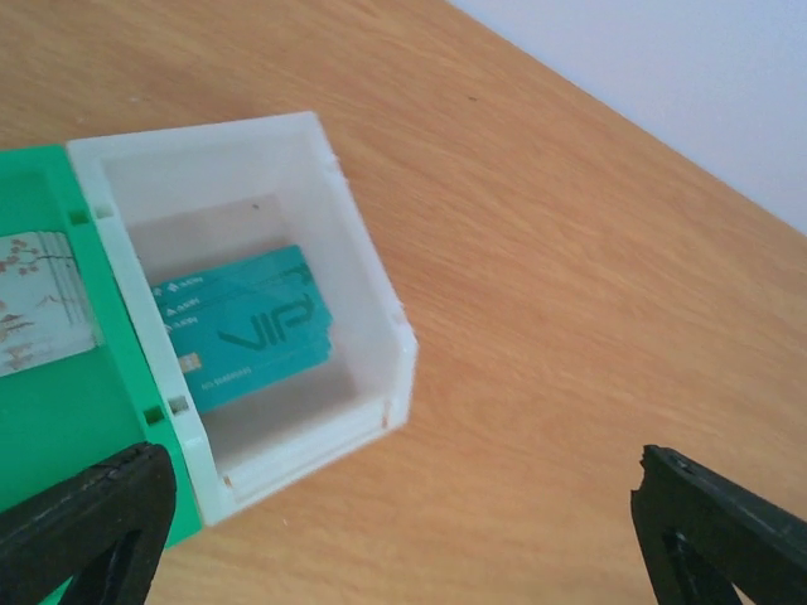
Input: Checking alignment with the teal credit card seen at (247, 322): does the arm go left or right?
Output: left
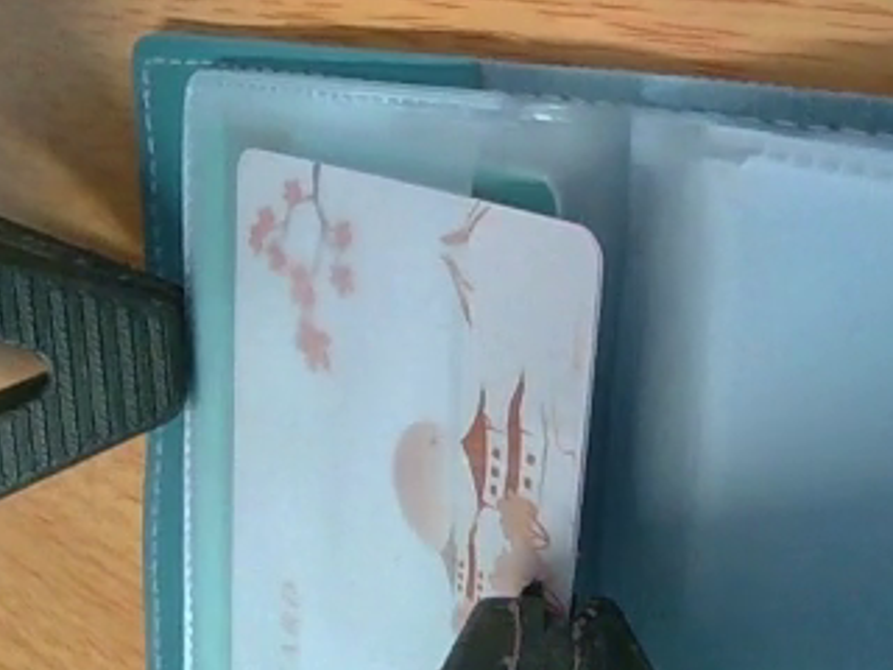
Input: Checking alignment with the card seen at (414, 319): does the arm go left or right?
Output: left
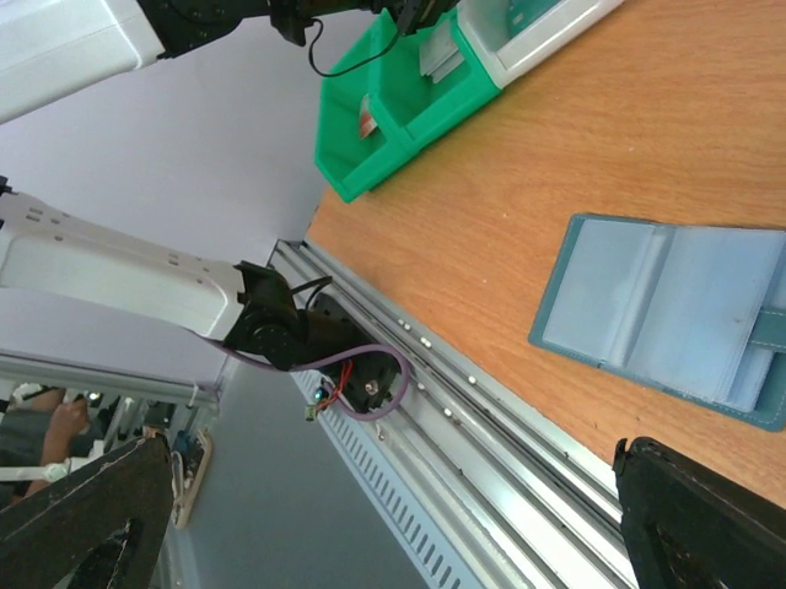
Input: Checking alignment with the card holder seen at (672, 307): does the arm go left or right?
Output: right
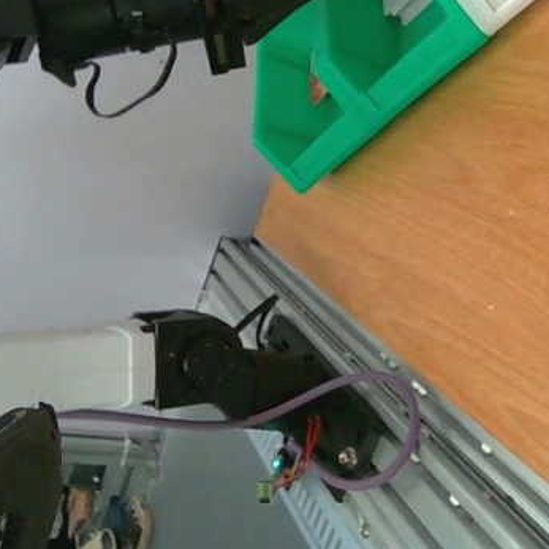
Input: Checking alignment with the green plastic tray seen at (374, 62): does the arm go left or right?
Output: right
